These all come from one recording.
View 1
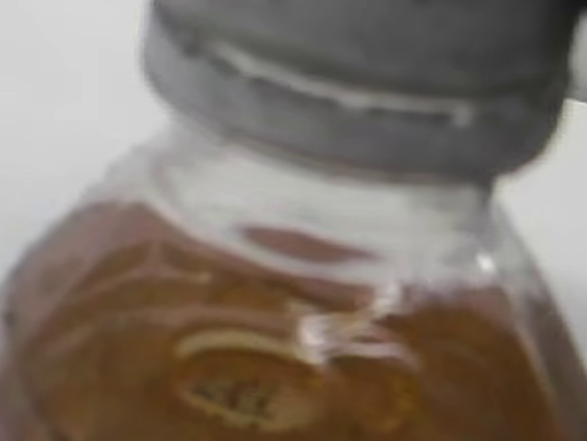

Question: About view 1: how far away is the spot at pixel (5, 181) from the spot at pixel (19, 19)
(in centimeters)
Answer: 19.7 cm.

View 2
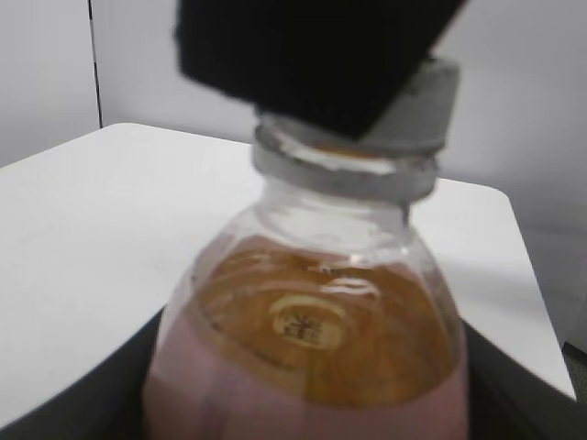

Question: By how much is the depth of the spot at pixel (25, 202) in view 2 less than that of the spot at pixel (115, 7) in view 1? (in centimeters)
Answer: 17.7 cm.

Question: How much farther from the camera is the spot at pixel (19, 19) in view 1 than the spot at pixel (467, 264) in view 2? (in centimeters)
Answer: 17.1 cm.

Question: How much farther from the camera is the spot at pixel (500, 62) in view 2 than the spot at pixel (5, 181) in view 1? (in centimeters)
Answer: 11.3 cm.

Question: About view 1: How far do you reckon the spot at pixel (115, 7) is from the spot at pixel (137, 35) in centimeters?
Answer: 4.7 cm.

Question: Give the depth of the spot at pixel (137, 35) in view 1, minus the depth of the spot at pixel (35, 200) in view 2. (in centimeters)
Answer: 13.6 cm.

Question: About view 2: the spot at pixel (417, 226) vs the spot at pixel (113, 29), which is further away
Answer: The spot at pixel (113, 29).

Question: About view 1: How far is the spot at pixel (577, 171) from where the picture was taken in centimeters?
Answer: 50.8 cm.

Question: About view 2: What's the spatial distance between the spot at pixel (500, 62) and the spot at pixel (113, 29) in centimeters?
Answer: 51.3 cm.

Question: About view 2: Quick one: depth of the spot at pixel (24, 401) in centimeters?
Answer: 24.4 cm.

